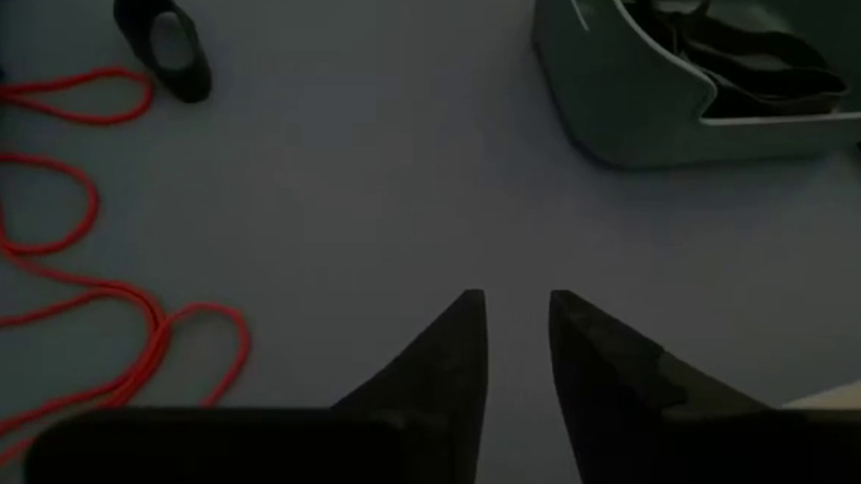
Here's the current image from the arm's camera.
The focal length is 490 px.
how far to the teal basket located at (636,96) from gripper tips in each direction
[inches] Format: JSON Count right and down and forward as positive.
Answer:
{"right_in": 2.0, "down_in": -1.5, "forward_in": 3.8}
